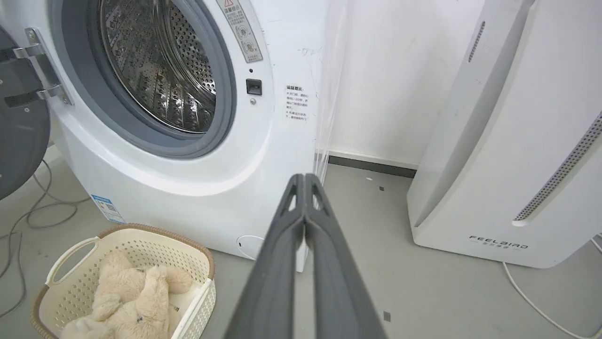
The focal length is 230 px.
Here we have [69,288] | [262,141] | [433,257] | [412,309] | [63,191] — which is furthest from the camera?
[63,191]

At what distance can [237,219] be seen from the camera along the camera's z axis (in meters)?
0.504

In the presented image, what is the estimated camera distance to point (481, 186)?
0.491 metres

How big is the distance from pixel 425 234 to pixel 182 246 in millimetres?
623

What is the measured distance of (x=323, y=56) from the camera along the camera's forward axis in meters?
0.273

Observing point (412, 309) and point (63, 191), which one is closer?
point (412, 309)

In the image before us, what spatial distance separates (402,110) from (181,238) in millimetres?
780

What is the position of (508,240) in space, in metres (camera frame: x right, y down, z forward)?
(0.527, 0.184, 0.567)

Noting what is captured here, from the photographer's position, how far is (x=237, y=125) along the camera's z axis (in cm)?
38.4

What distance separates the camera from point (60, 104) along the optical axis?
0.451m

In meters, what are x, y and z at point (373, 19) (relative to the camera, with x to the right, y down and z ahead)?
(0.217, -0.444, 0.681)

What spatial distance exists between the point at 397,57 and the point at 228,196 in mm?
658

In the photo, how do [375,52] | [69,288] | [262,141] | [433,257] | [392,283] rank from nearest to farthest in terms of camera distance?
[262,141] < [69,288] < [392,283] < [433,257] < [375,52]

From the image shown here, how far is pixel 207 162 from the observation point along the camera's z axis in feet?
1.483

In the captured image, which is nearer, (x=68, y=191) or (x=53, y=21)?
(x=53, y=21)

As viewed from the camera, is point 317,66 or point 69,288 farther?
point 69,288

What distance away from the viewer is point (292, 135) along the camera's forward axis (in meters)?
0.345

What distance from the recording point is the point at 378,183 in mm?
911

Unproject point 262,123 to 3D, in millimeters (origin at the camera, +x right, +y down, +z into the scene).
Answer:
(-60, -71, 366)

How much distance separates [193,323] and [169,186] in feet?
0.909

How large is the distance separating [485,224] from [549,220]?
12.8 cm

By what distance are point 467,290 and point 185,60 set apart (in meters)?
0.962

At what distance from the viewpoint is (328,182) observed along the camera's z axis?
35.73 inches
